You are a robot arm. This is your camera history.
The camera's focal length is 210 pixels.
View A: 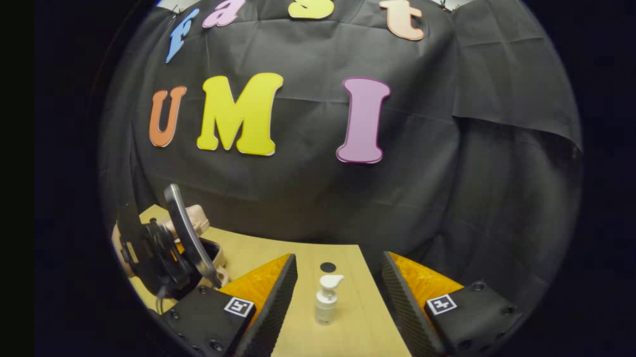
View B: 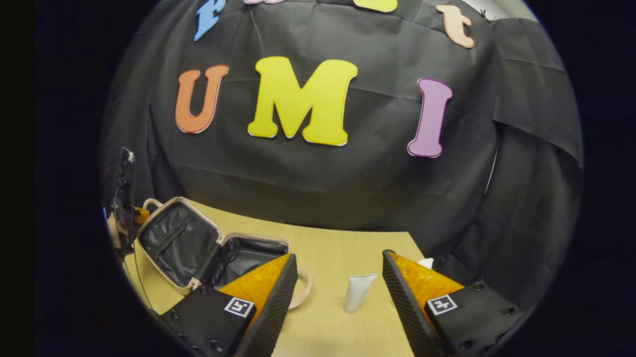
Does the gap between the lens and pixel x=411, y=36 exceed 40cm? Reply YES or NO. YES
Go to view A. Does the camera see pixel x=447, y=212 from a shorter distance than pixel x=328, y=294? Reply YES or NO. NO
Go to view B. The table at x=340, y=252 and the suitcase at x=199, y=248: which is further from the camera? The table is the more distant one.
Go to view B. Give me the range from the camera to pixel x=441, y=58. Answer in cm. Estimated at 57.6cm.
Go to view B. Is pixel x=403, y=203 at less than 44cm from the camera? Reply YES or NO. NO
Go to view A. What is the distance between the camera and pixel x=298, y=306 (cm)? I'd estimate 46.8cm.
